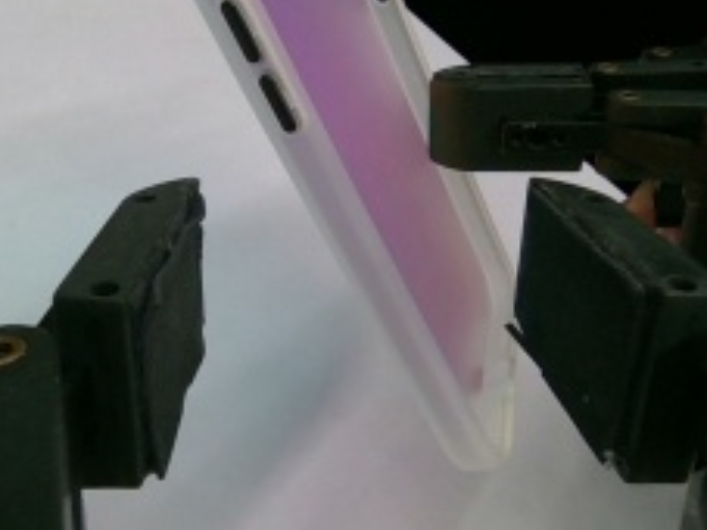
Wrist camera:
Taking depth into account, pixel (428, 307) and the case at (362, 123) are 4.4 cm apart.
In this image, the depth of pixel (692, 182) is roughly 15.8 cm.
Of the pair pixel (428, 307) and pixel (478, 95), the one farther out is pixel (478, 95).
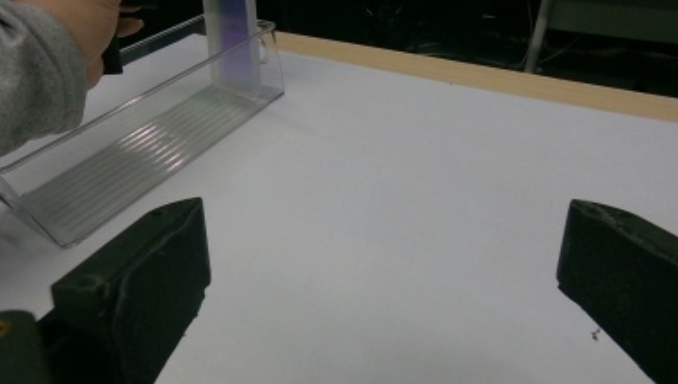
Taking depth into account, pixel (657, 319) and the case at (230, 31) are 39.7 cm apart.
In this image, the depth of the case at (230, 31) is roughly 38.1 cm.
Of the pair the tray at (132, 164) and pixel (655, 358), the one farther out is the tray at (132, 164).
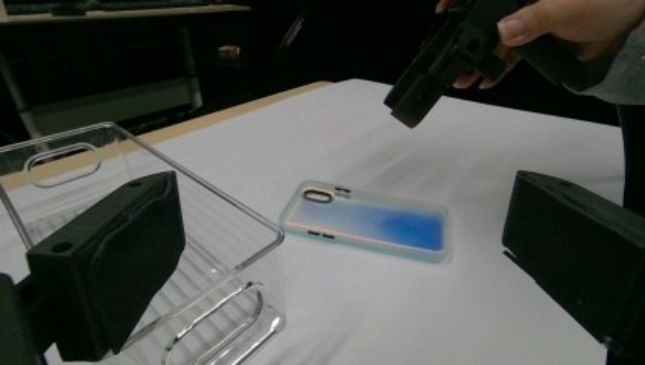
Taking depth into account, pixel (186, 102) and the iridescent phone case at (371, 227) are 174.1 cm apart.
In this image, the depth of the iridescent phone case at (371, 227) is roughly 30.3 cm.
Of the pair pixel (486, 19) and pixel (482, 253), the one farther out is pixel (482, 253).
